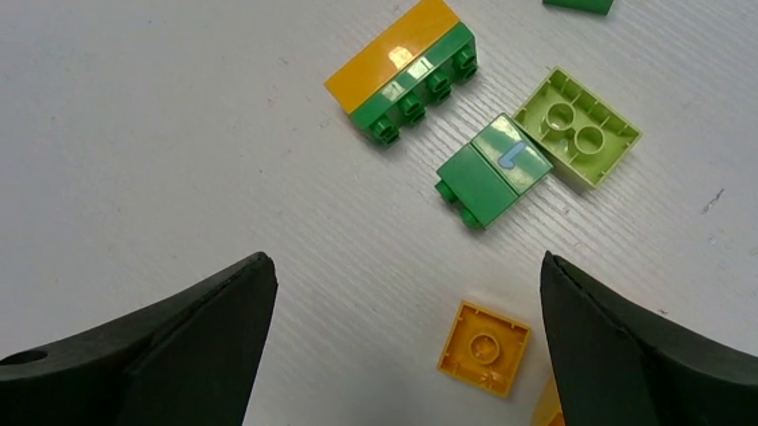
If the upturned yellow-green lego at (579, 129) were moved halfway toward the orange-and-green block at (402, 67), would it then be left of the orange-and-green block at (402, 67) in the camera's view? No.
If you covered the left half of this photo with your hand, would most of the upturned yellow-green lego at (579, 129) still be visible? Yes.
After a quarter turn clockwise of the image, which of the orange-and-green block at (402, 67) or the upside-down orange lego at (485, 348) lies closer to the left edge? The upside-down orange lego.
